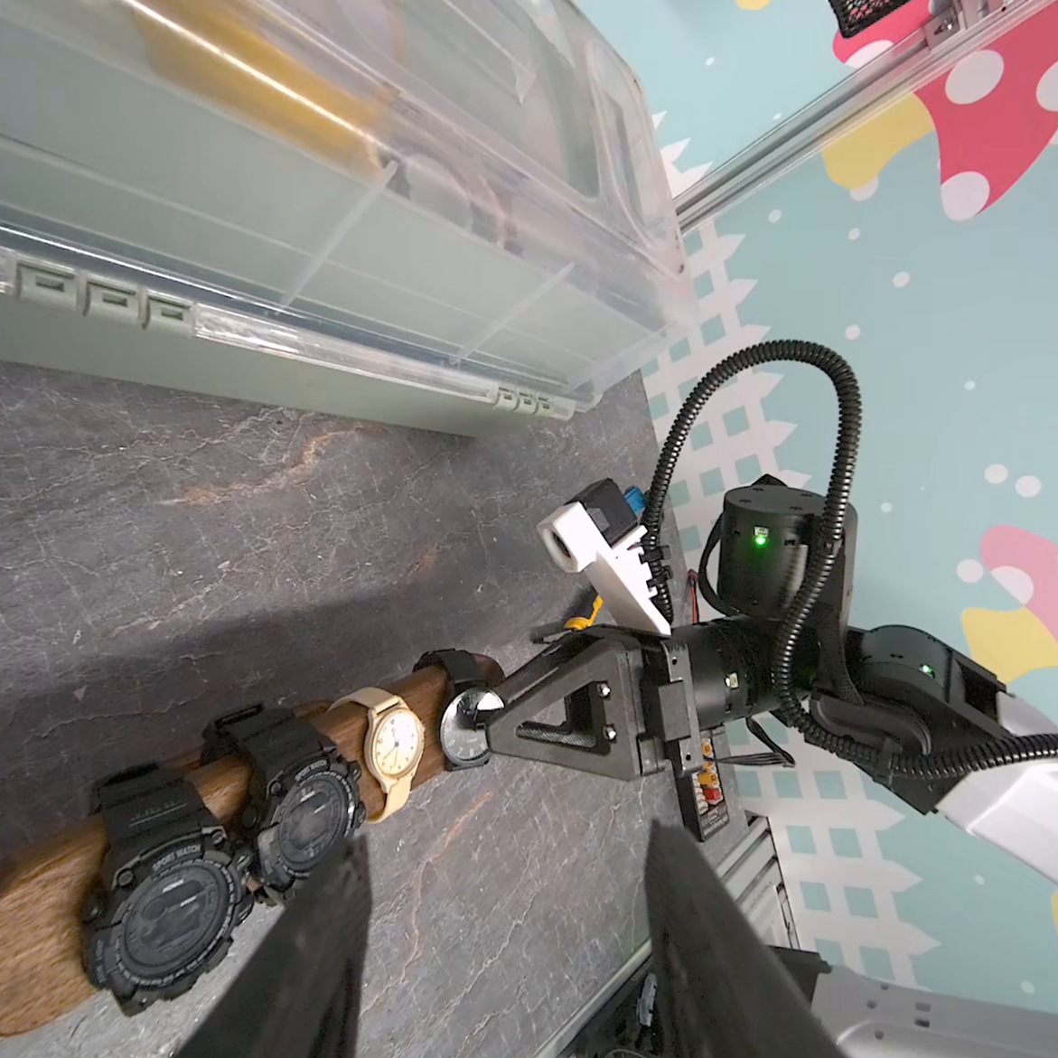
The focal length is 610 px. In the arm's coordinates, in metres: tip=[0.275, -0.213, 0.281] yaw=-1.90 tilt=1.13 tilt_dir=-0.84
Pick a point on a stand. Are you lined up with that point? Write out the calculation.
Stand: at (8, 928)
Spot straight below the gripper: (142, 849)
Gap right in the image ≈ -0.029 m
Gap up in the image ≈ -0.020 m
Image right, in the arm's axes = (cos(yaw), sin(yaw)) = (cos(-1.90), sin(-1.90)) = (-0.323, -0.946)
Image up, in the arm's axes = (-sin(yaw), cos(yaw)) = (0.946, -0.323)
Move = gap right * image right + gap up * image up = -0.029 * (-0.323, -0.946) + (-0.020) * (0.946, -0.323) = (-0.010, 0.034) m
New position = tip + move = (0.275, -0.213) + (-0.010, 0.034) = (0.265, -0.179) m
Length of the move = sqrt((-0.010)^2 + 0.034^2) = 0.035 m
Lined up (within 0.02 m)? 0.035 >= 0.02, so no
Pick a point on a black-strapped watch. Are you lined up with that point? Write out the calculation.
Black-strapped watch: at (456, 742)
Spot straight below the gripper: (142, 849)
Gap right in the image ≈ 0.143 m
Gap up in the image ≈ 0.045 m
Image right, in the arm's axes = (cos(yaw), sin(yaw)) = (cos(-1.90), sin(-1.90)) = (-0.323, -0.946)
Image up, in the arm's axes = (-sin(yaw), cos(yaw)) = (0.946, -0.323)
Move = gap right * image right + gap up * image up = 0.143 * (-0.323, -0.946) + 0.045 * (0.946, -0.323) = (-0.004, -0.150) m
New position = tip + move = (0.275, -0.213) + (-0.004, -0.150) = (0.271, -0.363) m
Length of the move = sqrt((-0.004)^2 + (-0.150)^2) = 0.150 m
Lined up (within 0.02 m)? 0.150 >= 0.02, so no
